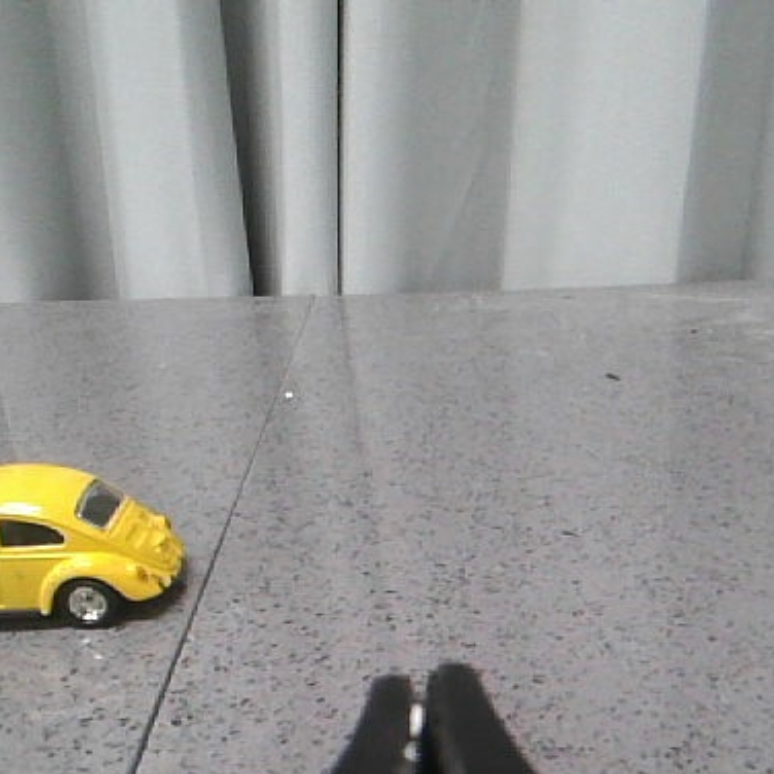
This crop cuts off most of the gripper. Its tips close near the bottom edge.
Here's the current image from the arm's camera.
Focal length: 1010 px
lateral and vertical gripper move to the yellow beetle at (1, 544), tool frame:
left 5.1 in and down 2.2 in
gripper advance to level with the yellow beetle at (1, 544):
7.0 in
